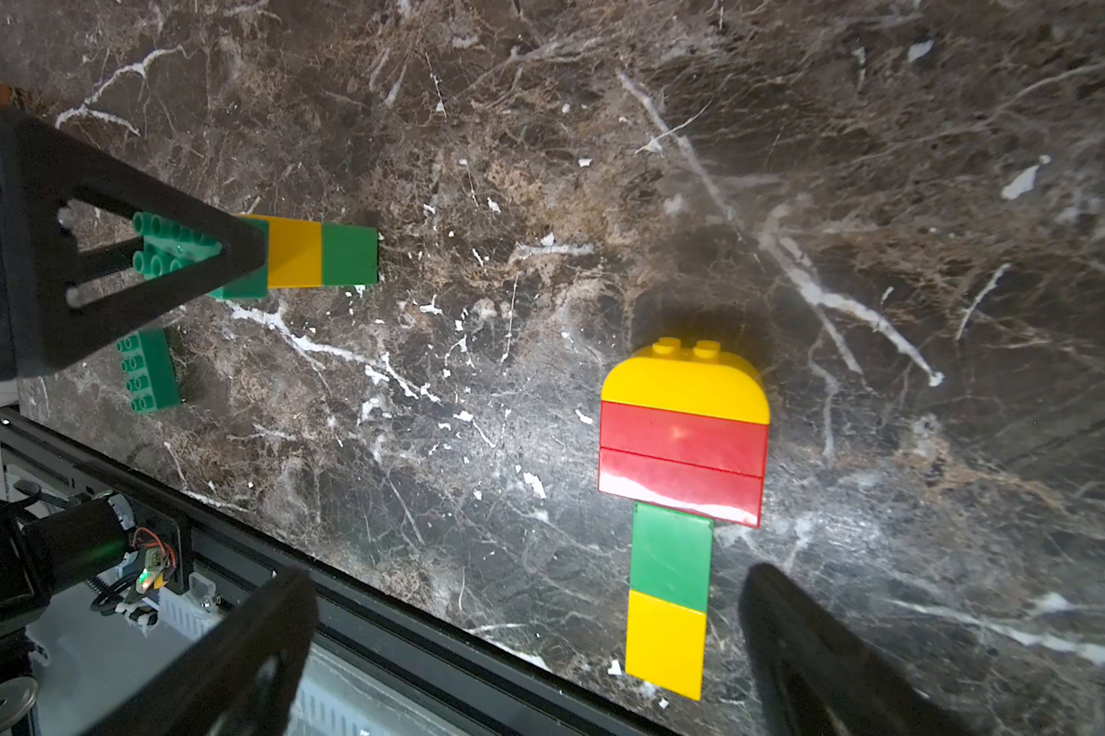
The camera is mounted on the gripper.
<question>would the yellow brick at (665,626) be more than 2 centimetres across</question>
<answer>yep</answer>
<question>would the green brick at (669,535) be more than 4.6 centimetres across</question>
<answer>nope</answer>
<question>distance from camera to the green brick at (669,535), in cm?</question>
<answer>18.5 centimetres</answer>
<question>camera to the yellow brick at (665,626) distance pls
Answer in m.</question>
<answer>0.190 metres</answer>
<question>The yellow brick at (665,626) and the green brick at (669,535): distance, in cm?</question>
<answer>3.9 centimetres</answer>
